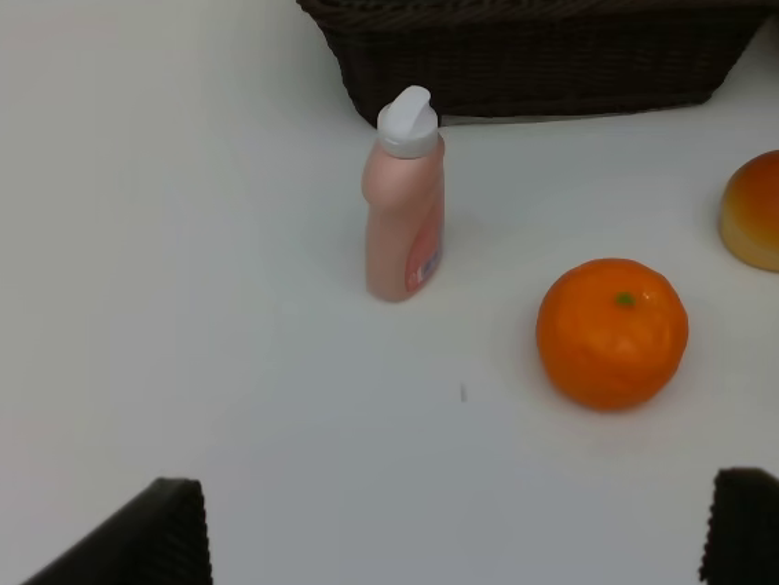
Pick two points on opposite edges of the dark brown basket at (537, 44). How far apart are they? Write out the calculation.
Actual size ≈ 24.9 cm
Opposite edges: (326, 42), (749, 42)
Size in the image = 749 - 326 = 423 px
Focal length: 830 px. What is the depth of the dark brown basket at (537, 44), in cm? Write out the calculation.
Depth = focal length * actual size / size in the image = 830 * 24.9 / 423 = 48.9 cm
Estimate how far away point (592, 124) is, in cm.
53.5
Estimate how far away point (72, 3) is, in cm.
59.5
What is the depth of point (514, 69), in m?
0.497
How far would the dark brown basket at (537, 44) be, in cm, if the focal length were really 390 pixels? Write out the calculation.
Depth = focal length * actual size / size in the image = 390 * 24.9 / 423 = 23.0 cm
